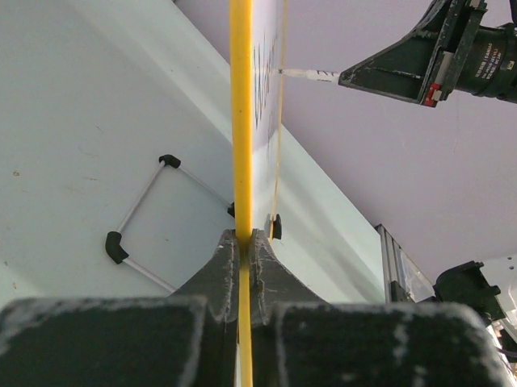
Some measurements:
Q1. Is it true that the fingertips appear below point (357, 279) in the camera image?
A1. No.

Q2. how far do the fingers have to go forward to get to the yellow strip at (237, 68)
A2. Approx. 0.7 inches.

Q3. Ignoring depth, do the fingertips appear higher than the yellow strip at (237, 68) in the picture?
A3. No.

